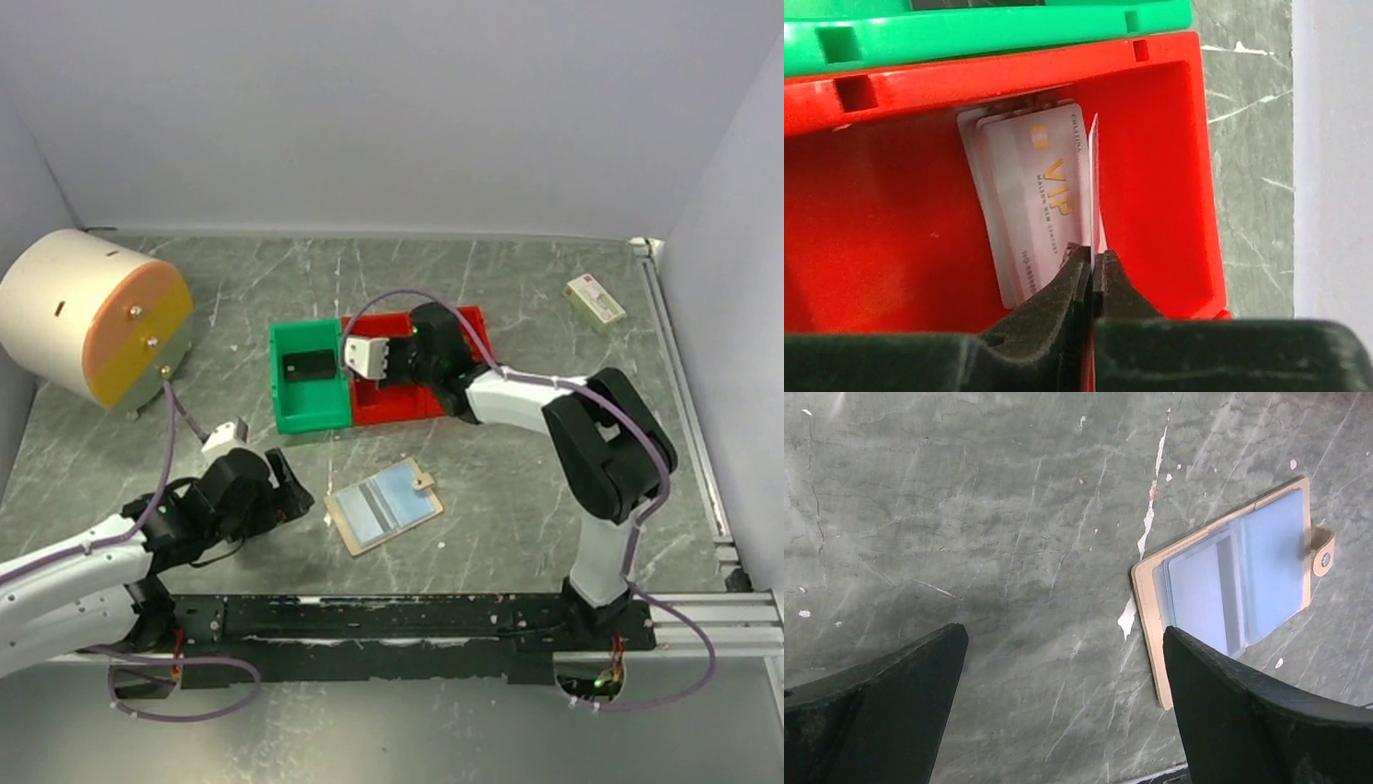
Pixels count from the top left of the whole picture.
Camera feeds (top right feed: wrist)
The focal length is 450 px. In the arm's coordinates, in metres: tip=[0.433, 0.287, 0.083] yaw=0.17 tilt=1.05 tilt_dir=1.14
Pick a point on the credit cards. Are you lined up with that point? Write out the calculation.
Credit cards: pixel (1034, 206)
Spot straight below the gripper: (1007, 232)
Error right in the picture ≈ 0.013 m
Error up in the picture ≈ 0.010 m
Picture right, in the arm's axes = (cos(yaw), sin(yaw)) = (cos(0.17), sin(0.17)) = (0.986, 0.169)
Picture up, in the arm's axes = (-sin(yaw), cos(yaw)) = (-0.169, 0.986)
Move = error right · picture right + error up · picture up = 0.013 · (0.986, 0.169) + 0.010 · (-0.169, 0.986) = (0.011, 0.012) m
New position = tip + move = (0.433, 0.287) + (0.011, 0.012) = (0.444, 0.299) m
Length of the move = √(0.011² + 0.012²) = 0.016 m
Lined up (within 0.02 m)? 0.016 < 0.02, so yes
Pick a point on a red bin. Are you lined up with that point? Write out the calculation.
Red bin: pixel (854, 217)
Spot straight below the gripper: (1007, 232)
Error right in the picture ≈ -0.056 m
Error up in the picture ≈ 0.010 m
Picture right, in the arm's axes = (cos(yaw), sin(yaw)) = (cos(0.17), sin(0.17)) = (0.986, 0.169)
Picture up, in the arm's axes = (-sin(yaw), cos(yaw)) = (-0.169, 0.986)
Move = error right · picture right + error up · picture up = -0.056 · (0.986, 0.169) + 0.010 · (-0.169, 0.986) = (-0.057, 0.000) m
New position = tip + move = (0.433, 0.287) + (-0.057, 0.000) = (0.376, 0.287) m
Length of the move = √((-0.057)² + 0.000²) = 0.057 m
Lined up (within 0.02 m)? 0.057 ≥ 0.02, so no
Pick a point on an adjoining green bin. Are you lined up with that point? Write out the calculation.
Adjoining green bin: pixel (1082, 24)
Spot straight below the gripper: (1007, 232)
Error right in the picture ≈ -0.012 m (measured in the arm's xy plane; from this camera angle, the point appears right of the landing spot)
Error up in the picture ≈ 0.070 m
Picture right, in the arm's axes = (cos(yaw), sin(yaw)) = (cos(0.17), sin(0.17)) = (0.986, 0.169)
Picture up, in the arm's axes = (-sin(yaw), cos(yaw)) = (-0.169, 0.986)
Move = error right · picture right + error up · picture up = -0.012 · (0.986, 0.169) + 0.070 · (-0.169, 0.986) = (-0.024, 0.067) m
New position = tip + move = (0.433, 0.287) + (-0.024, 0.067) = (0.409, 0.354) m
Length of the move = √((-0.024)² + 0.067²) = 0.071 m
Lined up (within 0.02 m)? 0.071 ≥ 0.02, so no
